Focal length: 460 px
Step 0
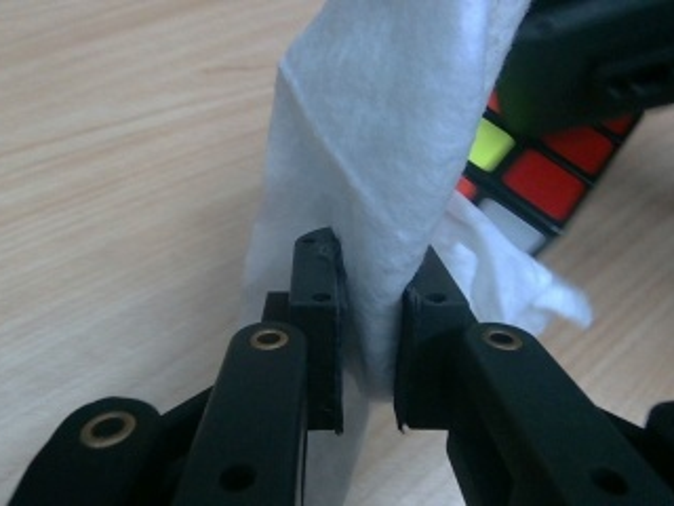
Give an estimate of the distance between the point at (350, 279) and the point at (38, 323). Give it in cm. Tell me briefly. Roughly 9.5 cm.
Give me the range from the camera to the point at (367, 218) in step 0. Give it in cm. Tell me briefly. Depth: 7.8 cm.
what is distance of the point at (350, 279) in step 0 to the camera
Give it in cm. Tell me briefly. Approximately 8.6 cm.
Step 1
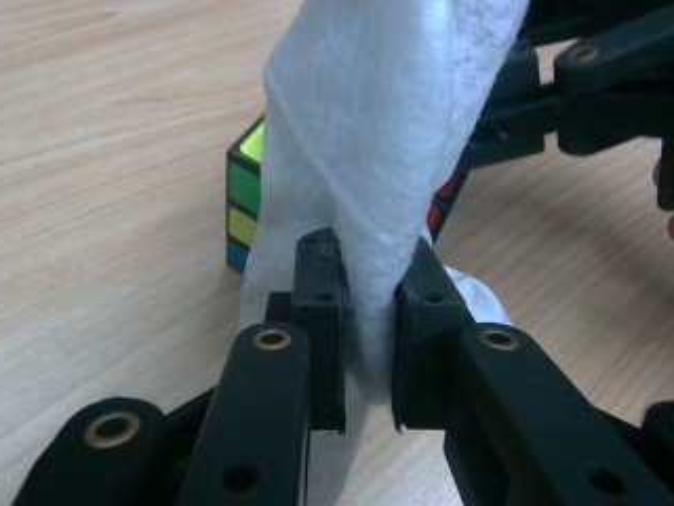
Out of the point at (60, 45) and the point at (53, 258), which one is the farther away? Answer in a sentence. The point at (60, 45) is farther.
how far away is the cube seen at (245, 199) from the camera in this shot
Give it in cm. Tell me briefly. Roughly 13.4 cm.
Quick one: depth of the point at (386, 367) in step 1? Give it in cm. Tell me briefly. Approximately 8.5 cm.
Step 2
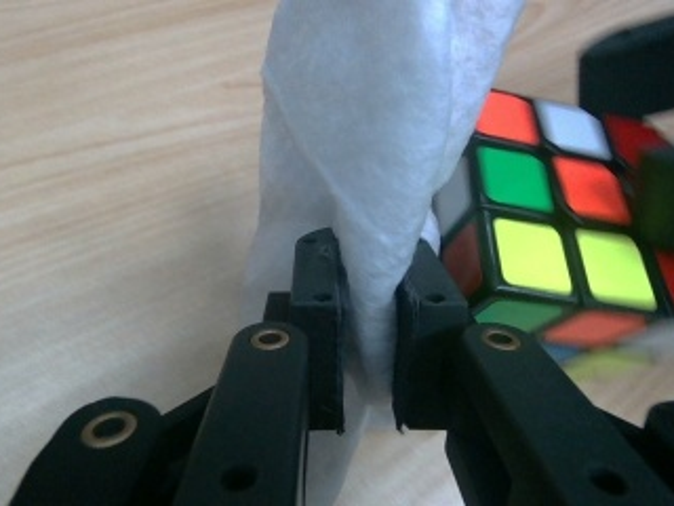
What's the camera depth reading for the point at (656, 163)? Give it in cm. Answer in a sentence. I'd say 8.6 cm.
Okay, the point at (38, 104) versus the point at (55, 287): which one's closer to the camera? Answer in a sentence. Pretty sure it's the point at (55, 287).
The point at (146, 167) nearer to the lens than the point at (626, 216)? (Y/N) N
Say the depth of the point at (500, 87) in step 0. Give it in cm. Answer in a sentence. The point at (500, 87) in step 0 sits about 10.2 cm away.
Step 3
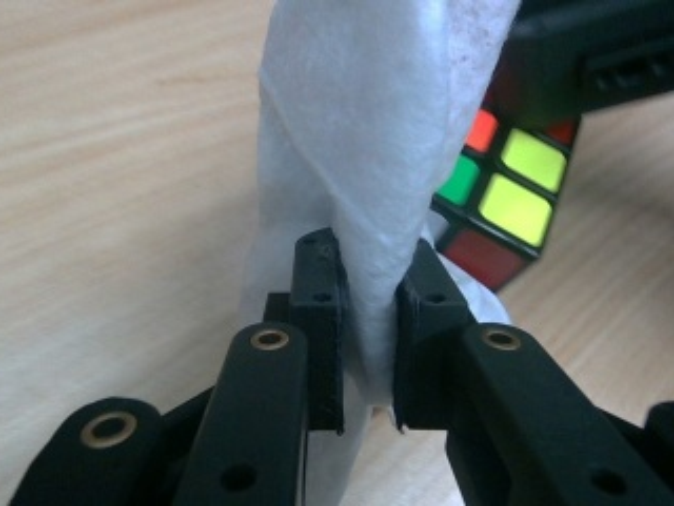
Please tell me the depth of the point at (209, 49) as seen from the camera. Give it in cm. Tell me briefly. 18.9 cm or so.
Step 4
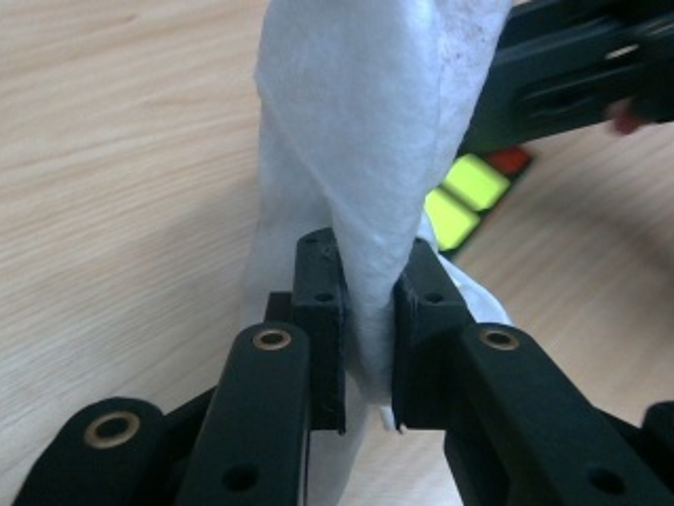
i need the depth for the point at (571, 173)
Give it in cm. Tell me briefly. 22.7 cm from the camera.
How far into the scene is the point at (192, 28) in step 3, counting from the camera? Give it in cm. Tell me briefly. Somewhere near 19.3 cm.
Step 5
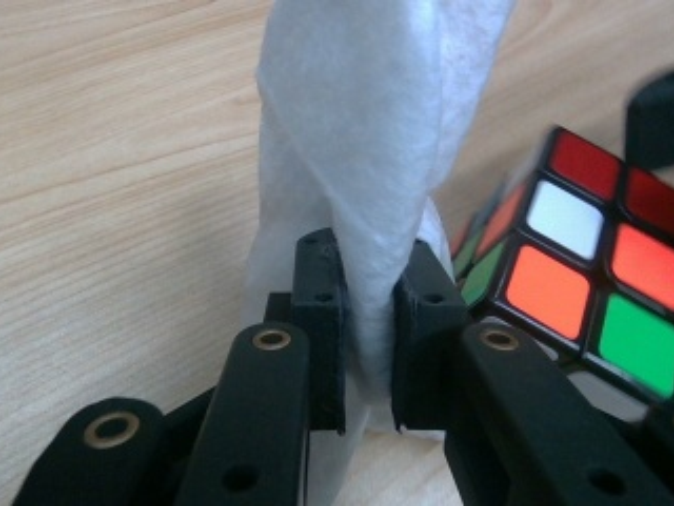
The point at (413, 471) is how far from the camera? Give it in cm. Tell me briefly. Roughly 11.9 cm.
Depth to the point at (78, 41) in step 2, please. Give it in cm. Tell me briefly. Approximately 16.1 cm.
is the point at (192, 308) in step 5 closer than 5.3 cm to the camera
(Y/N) N
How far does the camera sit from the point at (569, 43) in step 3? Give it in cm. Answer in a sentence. It's roughly 9.7 cm from the lens.
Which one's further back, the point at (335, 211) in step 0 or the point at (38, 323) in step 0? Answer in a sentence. The point at (38, 323) in step 0 is further.
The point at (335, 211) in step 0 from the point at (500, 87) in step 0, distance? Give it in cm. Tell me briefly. Close to 4.8 cm.
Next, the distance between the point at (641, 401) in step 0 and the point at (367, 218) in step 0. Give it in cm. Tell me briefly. Estimated: 12.1 cm.
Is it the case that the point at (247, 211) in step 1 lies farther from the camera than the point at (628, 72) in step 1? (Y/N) Y
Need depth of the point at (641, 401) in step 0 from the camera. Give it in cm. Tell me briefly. Estimated at 14.3 cm.
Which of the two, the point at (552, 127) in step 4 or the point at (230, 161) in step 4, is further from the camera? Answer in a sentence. The point at (230, 161) in step 4 sits farther back.
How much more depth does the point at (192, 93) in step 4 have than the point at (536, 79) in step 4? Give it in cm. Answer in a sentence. It's 8.3 cm deeper.
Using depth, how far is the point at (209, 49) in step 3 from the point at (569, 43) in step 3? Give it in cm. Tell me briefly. Around 14.4 cm.
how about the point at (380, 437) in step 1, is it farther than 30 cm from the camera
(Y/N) N
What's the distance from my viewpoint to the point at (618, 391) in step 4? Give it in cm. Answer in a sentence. Its depth is about 16.8 cm.
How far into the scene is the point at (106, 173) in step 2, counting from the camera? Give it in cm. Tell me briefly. Depth: 13.8 cm.
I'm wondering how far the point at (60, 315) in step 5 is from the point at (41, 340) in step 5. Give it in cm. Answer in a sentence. It comes to 0.8 cm.
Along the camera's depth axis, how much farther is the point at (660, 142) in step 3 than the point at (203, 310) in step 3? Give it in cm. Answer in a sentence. The point at (660, 142) in step 3 sits 9.2 cm further back.
